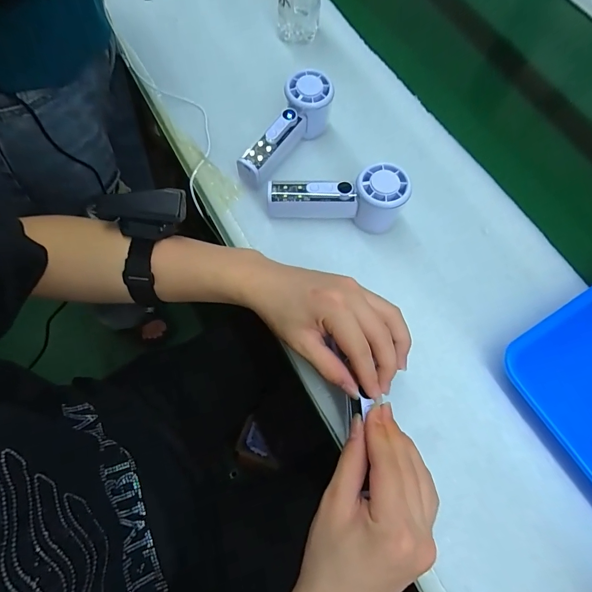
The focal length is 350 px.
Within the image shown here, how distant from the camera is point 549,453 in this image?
0.345m

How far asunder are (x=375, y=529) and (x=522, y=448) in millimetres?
212

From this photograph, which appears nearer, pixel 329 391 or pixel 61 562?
pixel 61 562

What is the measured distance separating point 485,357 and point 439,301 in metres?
0.075

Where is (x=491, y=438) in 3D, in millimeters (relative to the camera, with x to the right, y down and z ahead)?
(195, 143, 347)

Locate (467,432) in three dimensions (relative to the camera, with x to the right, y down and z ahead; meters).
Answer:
(0.170, 0.136, 0.345)

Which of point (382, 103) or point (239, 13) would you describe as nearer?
point (382, 103)

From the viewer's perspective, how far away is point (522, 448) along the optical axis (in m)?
0.346

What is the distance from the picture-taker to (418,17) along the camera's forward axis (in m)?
0.912

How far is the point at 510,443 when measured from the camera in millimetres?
347

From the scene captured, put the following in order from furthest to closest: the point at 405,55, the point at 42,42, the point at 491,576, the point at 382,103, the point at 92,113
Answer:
the point at 405,55
the point at 382,103
the point at 92,113
the point at 42,42
the point at 491,576

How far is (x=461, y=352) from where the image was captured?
0.370 metres

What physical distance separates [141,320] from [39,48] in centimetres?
74.3

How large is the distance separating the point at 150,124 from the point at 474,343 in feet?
2.016

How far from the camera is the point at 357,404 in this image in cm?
29.5

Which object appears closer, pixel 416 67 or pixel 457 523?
pixel 457 523

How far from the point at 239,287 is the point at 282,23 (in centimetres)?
43.2

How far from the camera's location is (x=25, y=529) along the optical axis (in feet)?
0.772

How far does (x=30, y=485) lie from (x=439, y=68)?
3.977 feet

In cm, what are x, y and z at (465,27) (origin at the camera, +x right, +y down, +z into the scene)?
(43.6, -68.8, 89.3)

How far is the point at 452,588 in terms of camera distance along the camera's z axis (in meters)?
0.297

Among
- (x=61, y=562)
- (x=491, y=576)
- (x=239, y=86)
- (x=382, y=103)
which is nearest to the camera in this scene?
(x=61, y=562)

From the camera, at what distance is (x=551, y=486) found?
0.332 m
